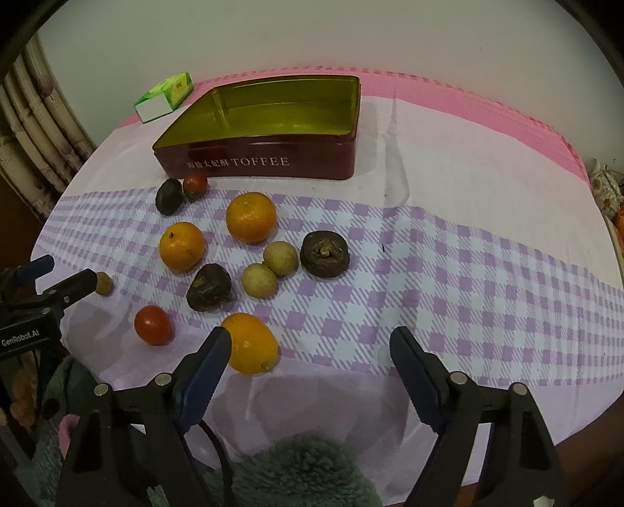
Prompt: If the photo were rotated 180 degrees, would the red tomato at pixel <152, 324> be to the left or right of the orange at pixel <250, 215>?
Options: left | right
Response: right

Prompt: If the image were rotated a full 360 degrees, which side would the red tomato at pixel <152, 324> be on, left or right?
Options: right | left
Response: left

